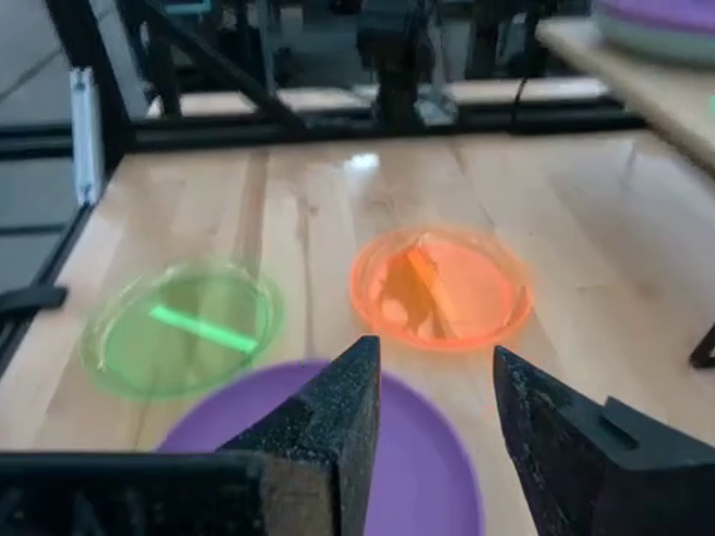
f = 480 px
Input: Find the distance between the point at (155, 270) and the camera. [m] Number only.
Output: 0.45
Input: How far is the point at (510, 76) from where the picture was taken? [m] Number only.
Output: 2.71
Input: Tell me the distance from the viewpoint to the point at (127, 185). [m] Number only.
Output: 0.56
